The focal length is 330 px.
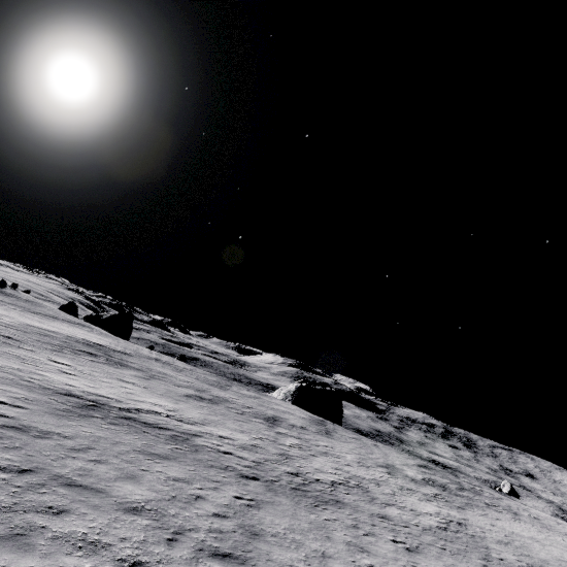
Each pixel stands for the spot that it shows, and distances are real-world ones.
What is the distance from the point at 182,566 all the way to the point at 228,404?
2668 cm

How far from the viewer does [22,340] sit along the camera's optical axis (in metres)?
25.5

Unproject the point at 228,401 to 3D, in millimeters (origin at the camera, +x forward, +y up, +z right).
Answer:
(34099, -12795, -5892)

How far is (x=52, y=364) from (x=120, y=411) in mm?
8992

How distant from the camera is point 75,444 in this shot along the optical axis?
410 inches

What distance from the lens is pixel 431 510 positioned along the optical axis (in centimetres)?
1928

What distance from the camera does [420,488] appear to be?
24757mm

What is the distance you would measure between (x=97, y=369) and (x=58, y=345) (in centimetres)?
692

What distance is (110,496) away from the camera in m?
8.12

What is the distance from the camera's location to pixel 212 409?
2661 cm

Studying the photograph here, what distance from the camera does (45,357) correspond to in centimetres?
2298

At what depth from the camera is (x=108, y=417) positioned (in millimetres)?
14657

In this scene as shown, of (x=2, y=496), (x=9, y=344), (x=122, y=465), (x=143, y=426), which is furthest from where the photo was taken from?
(x=9, y=344)

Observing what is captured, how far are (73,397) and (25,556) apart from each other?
12.0 metres

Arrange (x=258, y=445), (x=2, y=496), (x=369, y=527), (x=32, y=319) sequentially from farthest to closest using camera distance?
(x=32, y=319)
(x=258, y=445)
(x=369, y=527)
(x=2, y=496)

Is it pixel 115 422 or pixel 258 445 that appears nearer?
pixel 115 422

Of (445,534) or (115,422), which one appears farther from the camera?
(445,534)

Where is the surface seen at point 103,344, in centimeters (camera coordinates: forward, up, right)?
(4173, -829, -2338)

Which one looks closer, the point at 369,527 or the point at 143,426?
the point at 369,527

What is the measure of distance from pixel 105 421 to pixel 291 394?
1933 inches

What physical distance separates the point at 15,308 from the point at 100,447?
45596 mm

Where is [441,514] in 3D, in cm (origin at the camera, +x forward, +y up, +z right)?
(1916, -1402, 946)

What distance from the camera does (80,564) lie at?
18.2ft
